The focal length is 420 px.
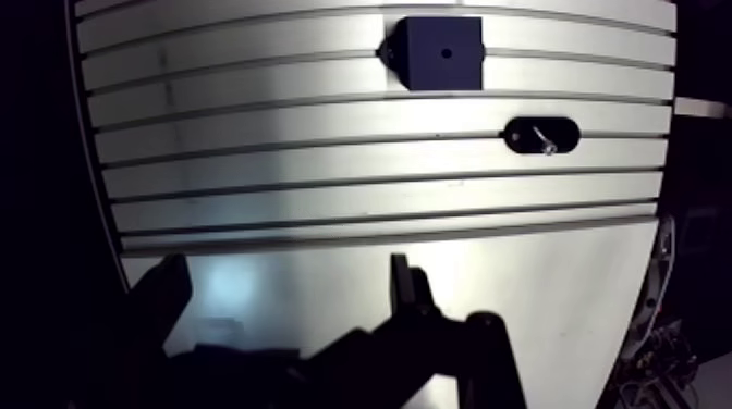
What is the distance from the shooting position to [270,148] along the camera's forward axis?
0.48m

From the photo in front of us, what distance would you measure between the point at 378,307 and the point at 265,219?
0.19 metres

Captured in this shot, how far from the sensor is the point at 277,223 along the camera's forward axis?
1.703 ft

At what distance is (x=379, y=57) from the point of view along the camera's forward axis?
0.44 metres

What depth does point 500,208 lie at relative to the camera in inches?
20.52

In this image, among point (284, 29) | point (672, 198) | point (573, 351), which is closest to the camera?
point (284, 29)

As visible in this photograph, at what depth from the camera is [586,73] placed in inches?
17.55

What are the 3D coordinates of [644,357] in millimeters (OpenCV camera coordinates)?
(1524, 765, 1779)

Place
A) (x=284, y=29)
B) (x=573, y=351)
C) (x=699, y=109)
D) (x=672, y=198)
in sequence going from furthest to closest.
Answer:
(x=672, y=198)
(x=699, y=109)
(x=573, y=351)
(x=284, y=29)

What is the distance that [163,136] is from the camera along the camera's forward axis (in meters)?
0.47

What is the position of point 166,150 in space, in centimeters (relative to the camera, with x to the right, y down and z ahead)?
(-24.2, -8.1, 47.2)

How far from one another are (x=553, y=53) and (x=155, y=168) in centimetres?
51.6

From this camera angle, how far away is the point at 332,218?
52.0 cm

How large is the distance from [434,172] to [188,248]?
1.094ft

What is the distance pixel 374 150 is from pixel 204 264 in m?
0.27

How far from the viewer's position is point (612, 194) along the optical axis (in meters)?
0.51

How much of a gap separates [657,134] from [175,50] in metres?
0.65

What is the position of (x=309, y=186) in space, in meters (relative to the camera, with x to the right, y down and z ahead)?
(-0.063, -0.035, 0.502)

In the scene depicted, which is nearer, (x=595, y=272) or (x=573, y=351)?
(x=595, y=272)

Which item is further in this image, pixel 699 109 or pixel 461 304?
pixel 699 109

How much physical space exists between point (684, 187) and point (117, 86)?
218.1 cm

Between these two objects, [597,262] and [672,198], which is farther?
[672,198]

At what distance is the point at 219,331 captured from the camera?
567mm
